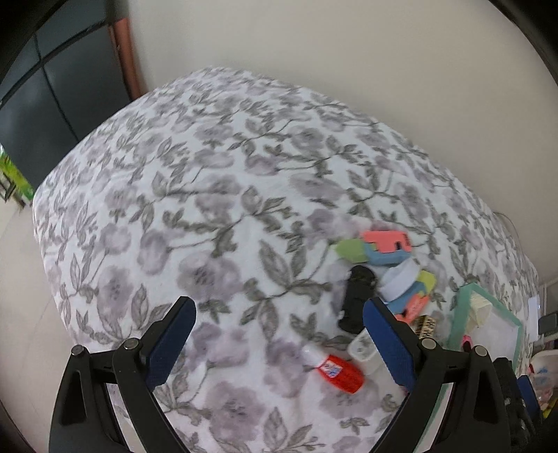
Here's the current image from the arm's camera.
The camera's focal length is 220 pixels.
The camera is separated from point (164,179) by 11.4 in.
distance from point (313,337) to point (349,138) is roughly 13.6 in
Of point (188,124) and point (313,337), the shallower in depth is point (313,337).
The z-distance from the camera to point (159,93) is 17.2 in.
